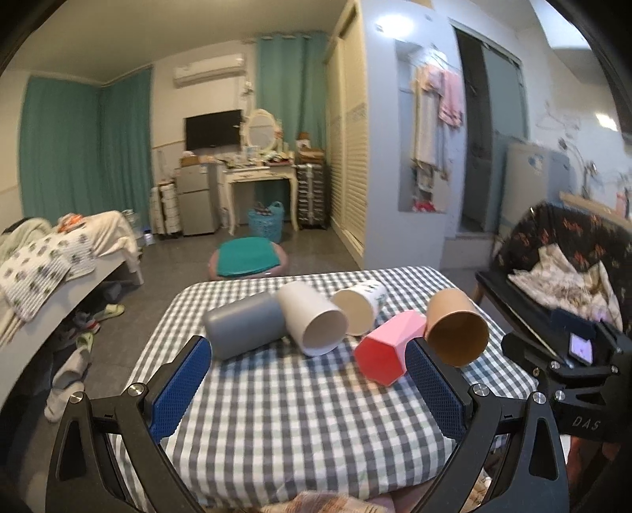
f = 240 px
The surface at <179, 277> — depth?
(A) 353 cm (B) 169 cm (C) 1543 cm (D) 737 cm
B
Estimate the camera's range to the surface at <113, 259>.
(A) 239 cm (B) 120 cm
B
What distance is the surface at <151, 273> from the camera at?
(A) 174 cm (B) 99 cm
A
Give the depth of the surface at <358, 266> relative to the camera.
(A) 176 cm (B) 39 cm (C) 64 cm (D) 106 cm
A
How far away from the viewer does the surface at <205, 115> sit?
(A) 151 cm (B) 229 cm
B
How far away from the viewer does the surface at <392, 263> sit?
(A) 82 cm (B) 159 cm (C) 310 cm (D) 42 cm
B
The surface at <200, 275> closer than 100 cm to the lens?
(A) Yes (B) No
B
